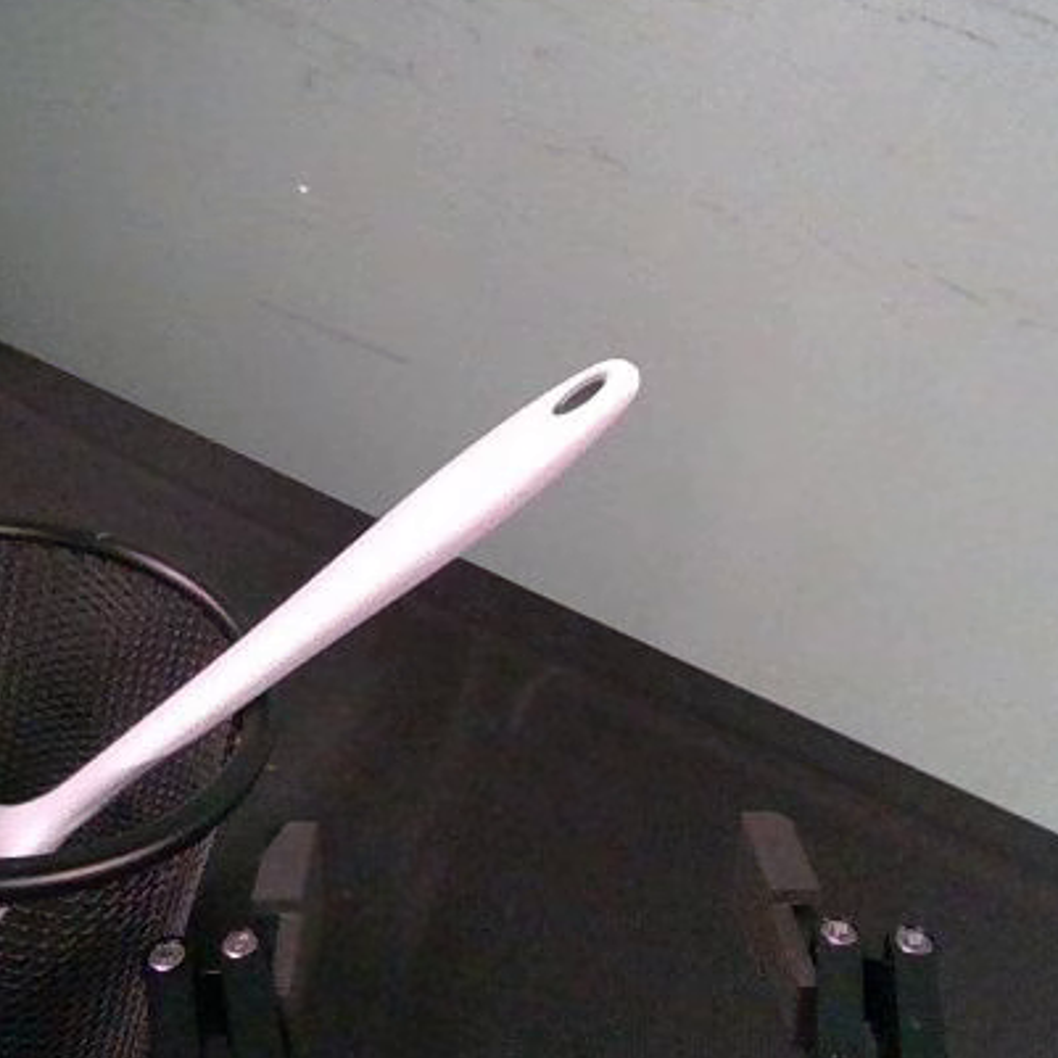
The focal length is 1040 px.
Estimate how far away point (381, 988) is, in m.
0.271
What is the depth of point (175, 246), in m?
0.776
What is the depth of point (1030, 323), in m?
0.622
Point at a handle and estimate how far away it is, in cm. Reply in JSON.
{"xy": [544, 439], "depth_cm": 17.7}
